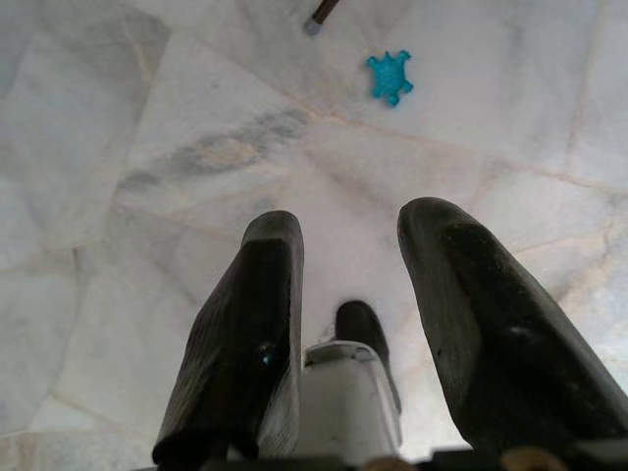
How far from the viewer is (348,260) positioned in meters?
0.64

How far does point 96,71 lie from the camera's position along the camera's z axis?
2.634 feet

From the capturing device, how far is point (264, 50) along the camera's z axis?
0.70 m

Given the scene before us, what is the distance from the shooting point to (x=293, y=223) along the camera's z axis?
0.09m

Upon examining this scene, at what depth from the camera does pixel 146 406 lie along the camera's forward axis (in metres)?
0.69

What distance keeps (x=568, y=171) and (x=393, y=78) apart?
0.30 metres

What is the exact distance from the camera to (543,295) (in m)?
0.06

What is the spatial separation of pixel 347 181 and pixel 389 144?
8.8 cm

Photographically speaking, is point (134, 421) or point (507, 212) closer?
point (507, 212)

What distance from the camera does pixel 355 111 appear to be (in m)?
0.66

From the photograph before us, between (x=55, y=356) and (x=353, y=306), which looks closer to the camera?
(x=353, y=306)

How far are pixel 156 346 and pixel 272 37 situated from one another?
582 mm

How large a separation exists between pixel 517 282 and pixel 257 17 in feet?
2.51

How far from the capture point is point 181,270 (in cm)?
69.9

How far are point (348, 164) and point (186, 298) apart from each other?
0.36 m

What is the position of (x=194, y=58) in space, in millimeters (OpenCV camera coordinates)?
(-219, -321, 731)

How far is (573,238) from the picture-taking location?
588mm

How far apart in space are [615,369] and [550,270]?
0.16 meters

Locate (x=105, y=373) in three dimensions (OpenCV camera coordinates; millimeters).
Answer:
(-375, 255, 715)

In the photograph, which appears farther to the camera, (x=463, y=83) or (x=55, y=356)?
(x=55, y=356)

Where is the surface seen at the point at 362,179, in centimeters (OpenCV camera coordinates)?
(8.0, -8.6, 64.6)
